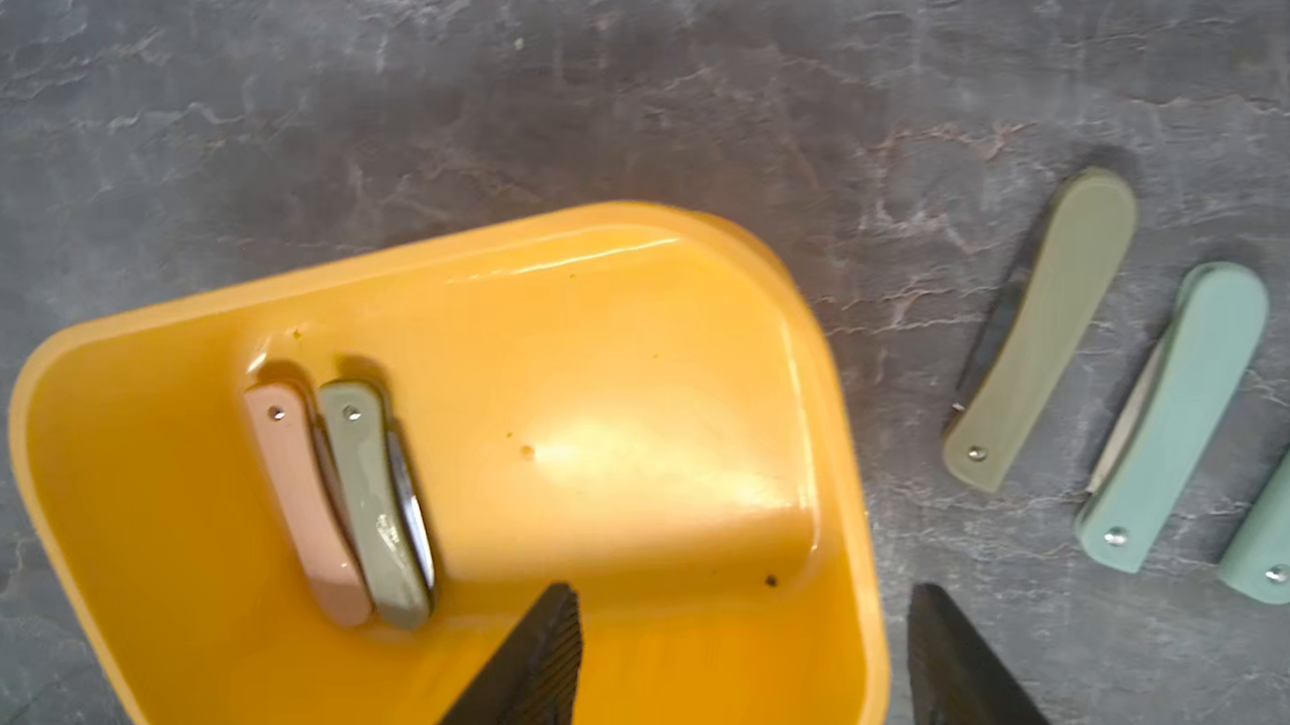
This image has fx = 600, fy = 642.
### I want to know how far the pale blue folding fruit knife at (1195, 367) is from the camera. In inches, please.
6.9

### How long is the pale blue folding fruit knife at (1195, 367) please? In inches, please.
3.8

